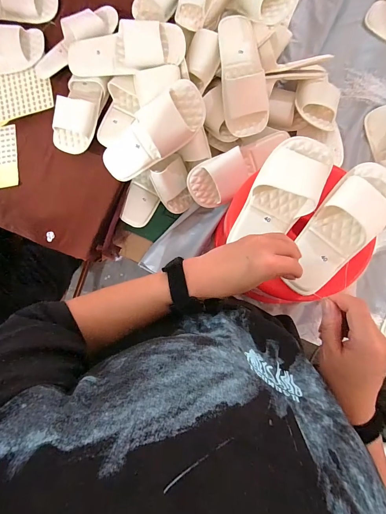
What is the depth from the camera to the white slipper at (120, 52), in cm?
58.5
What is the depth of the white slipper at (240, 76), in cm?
59.0
